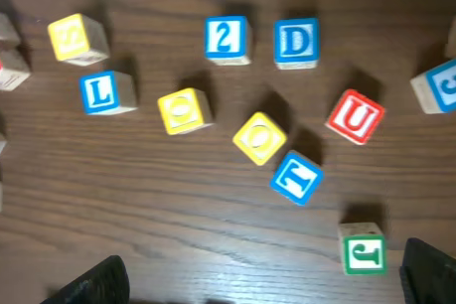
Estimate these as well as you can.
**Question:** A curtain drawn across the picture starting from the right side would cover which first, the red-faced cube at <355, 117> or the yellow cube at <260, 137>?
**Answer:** The red-faced cube

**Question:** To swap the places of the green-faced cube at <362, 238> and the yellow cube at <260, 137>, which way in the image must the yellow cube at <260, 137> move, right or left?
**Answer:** Right

